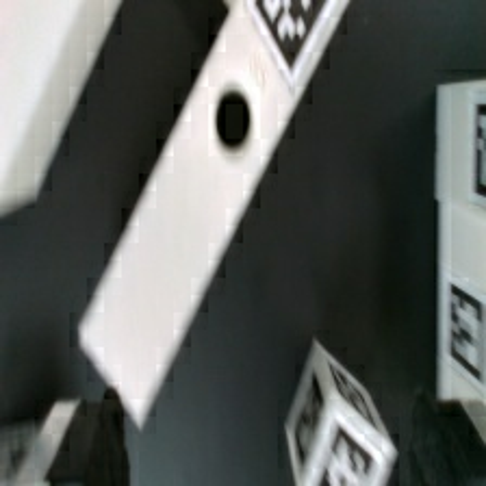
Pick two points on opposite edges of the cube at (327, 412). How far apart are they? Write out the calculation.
Real size ~ 4.4 cm
Opposite edges: (289, 412), (376, 412)
Size in pixels = 376 - 289 = 87 px
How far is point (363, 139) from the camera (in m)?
0.168
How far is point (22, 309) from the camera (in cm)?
17.2
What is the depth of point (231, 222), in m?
0.141
